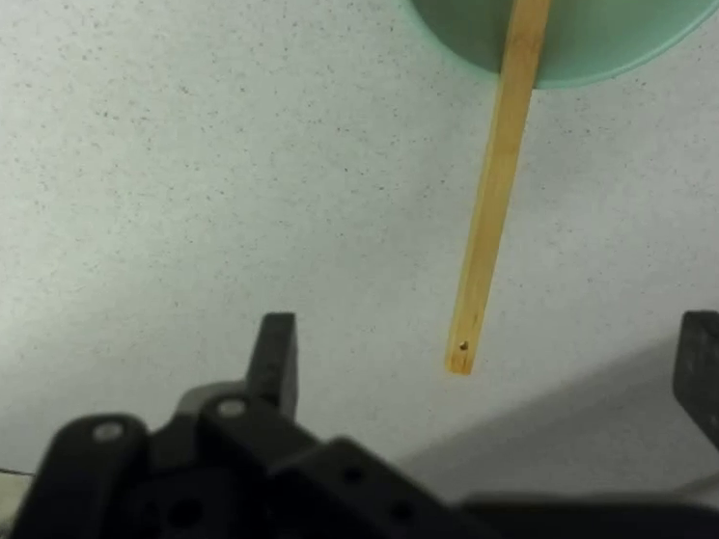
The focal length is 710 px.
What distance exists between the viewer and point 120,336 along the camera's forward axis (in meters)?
0.540

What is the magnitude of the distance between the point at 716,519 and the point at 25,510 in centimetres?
9.0

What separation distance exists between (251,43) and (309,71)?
0.037 m

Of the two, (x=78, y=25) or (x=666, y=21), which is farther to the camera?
(x=78, y=25)

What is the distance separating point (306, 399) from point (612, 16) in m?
0.394

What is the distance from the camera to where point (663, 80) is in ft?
1.454

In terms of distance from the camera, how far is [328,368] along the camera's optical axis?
0.586 metres

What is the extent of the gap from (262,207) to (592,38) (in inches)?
9.21

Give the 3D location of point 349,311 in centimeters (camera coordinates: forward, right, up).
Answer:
(54.8, -0.8, -3.3)

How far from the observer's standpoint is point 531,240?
1.700 feet

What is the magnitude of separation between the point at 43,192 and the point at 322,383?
0.269 m

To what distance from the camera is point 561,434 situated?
62.6 centimetres

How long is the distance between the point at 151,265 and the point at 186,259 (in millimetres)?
26

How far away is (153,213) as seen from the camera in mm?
468

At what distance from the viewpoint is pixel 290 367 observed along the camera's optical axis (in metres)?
0.139

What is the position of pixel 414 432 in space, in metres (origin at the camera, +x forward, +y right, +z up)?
(0.650, 0.050, -0.148)

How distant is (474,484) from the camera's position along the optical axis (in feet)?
2.113

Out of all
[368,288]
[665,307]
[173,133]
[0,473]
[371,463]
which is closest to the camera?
[371,463]

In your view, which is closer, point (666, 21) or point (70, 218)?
point (666, 21)

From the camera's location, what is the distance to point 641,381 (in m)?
0.611

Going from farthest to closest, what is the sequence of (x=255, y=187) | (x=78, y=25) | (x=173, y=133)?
(x=255, y=187), (x=173, y=133), (x=78, y=25)

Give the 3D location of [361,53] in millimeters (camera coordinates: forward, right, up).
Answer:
(410, 1, 127)

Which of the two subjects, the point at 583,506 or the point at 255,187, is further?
the point at 255,187
